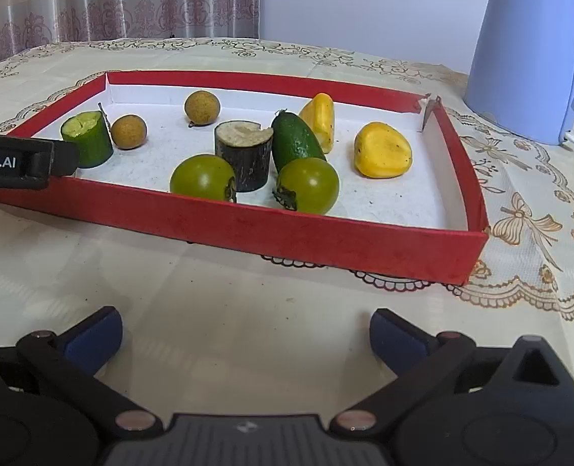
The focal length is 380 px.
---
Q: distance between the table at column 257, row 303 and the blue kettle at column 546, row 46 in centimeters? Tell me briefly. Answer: Looks like 40.2 centimetres.
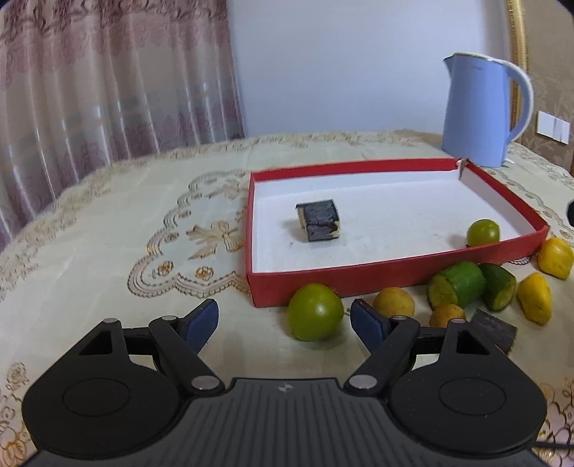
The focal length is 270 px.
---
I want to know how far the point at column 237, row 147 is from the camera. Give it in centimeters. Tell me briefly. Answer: Roughly 54.2 centimetres from the viewpoint.
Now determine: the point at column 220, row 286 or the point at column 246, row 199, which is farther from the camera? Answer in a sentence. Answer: The point at column 246, row 199 is further away.
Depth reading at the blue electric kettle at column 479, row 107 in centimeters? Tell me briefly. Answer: 36.6 centimetres.
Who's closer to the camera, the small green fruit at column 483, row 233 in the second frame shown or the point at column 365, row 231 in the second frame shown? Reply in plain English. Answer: Looks like the small green fruit at column 483, row 233 in the second frame shown.
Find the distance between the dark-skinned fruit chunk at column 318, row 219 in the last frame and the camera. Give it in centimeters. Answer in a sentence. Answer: The camera is 22.6 centimetres from the dark-skinned fruit chunk at column 318, row 219 in the last frame.
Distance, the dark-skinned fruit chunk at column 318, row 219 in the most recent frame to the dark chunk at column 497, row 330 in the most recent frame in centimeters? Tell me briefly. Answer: Somewhere around 16.3 centimetres.
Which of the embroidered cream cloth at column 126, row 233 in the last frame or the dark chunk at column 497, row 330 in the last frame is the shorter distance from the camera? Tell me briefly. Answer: The dark chunk.
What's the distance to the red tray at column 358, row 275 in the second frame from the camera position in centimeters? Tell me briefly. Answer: Maybe 17.2 centimetres.
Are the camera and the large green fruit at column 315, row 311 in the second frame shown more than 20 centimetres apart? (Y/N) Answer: N
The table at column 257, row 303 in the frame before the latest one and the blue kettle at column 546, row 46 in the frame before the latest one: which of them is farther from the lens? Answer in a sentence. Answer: The blue kettle is more distant.
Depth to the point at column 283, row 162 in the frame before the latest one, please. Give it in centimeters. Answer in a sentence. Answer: The camera is 21.7 centimetres from the point at column 283, row 162 in the frame before the latest one.
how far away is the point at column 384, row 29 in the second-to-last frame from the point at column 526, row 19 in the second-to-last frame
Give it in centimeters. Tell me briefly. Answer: Somewhere around 80.9 centimetres.
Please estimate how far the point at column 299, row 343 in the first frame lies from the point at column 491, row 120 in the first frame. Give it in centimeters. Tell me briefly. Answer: Straight line: 37.2 centimetres.
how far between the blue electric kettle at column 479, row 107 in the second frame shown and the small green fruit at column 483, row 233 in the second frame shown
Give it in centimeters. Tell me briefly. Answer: ~35.5 centimetres
